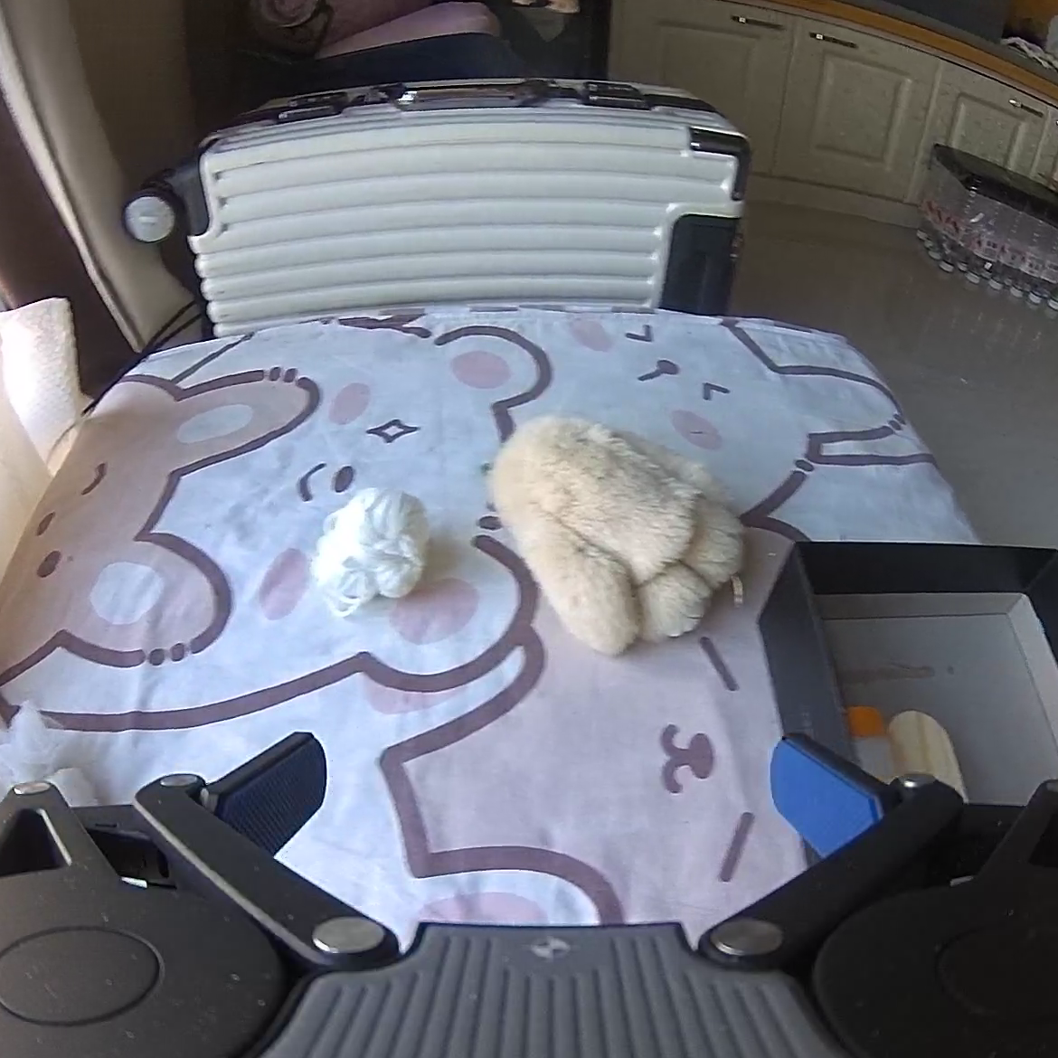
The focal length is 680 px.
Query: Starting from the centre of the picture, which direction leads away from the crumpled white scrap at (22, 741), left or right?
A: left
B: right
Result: B
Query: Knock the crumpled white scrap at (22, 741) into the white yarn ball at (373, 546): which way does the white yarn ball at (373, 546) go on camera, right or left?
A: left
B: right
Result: B
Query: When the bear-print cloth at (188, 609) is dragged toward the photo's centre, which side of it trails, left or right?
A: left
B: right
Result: A
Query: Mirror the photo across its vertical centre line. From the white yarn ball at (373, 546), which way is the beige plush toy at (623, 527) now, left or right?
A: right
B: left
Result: B
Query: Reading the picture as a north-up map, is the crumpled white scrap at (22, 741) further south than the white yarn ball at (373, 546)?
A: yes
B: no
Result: A
